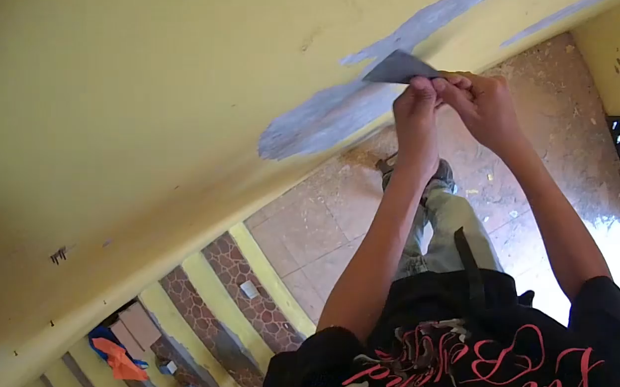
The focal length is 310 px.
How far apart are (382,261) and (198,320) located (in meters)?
1.845

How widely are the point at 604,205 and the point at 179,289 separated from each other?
2974mm

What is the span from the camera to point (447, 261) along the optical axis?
51.9 centimetres

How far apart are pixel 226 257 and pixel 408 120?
1.799 metres

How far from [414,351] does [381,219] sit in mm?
172

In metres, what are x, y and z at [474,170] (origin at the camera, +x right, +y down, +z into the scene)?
(0.971, -0.148, 1.622)

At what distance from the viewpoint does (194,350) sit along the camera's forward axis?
178.0 centimetres

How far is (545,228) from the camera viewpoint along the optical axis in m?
0.286

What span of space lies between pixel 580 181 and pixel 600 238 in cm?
47.9

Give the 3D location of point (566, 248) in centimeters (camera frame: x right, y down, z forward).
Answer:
(29.3, 6.3, 25.8)

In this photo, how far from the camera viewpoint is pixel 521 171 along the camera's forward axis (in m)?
0.283

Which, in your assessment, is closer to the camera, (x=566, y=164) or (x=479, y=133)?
(x=479, y=133)

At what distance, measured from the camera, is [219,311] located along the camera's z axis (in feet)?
6.848

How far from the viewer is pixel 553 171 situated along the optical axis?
1.508 m

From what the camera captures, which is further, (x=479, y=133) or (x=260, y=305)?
(x=260, y=305)

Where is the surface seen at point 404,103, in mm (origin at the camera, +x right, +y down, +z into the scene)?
(104, -103, 323)

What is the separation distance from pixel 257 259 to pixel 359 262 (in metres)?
1.801

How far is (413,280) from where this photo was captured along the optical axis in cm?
50.2

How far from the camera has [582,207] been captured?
56.79 inches

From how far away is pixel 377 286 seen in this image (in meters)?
0.351
